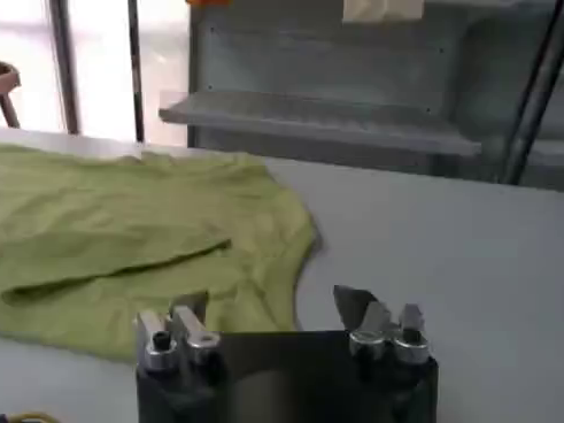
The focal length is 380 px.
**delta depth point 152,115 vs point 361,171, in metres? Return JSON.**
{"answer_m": 1.124}

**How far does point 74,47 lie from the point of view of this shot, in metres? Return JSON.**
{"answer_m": 1.663}

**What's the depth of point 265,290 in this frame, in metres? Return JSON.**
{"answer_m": 0.272}

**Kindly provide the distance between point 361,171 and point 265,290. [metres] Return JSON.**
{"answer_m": 0.320}

